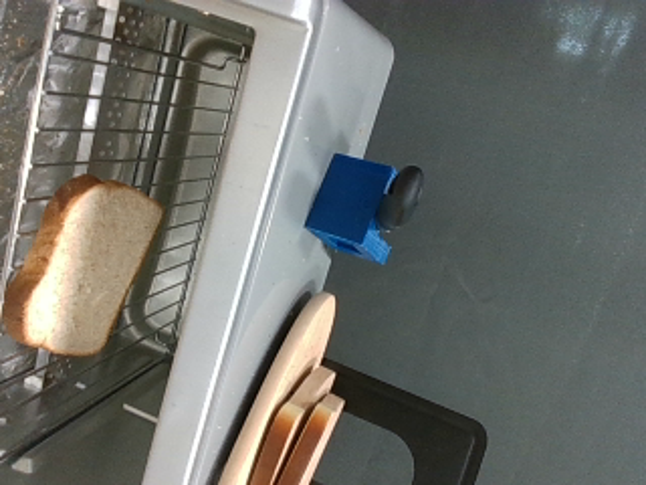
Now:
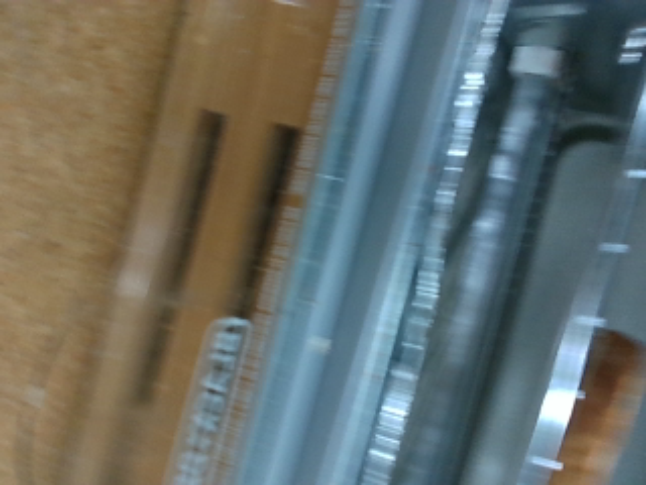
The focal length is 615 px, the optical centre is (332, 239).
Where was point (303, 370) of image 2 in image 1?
out of view
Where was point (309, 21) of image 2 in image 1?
out of view
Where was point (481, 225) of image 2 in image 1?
[90, 108]
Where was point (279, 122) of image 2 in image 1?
out of view
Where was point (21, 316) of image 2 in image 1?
out of view
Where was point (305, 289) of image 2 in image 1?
out of view
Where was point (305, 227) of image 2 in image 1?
out of view
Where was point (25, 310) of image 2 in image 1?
out of view
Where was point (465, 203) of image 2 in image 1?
[76, 93]
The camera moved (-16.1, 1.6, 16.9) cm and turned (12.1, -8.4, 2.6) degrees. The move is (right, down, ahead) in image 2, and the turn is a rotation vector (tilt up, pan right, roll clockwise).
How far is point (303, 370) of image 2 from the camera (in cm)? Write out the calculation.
Match in image 1: out of view, so can't triangulate
Depth ≈ 16.5 cm
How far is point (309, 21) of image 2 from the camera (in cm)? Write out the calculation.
Match in image 1: out of view, so can't triangulate
Depth ≈ 16.4 cm
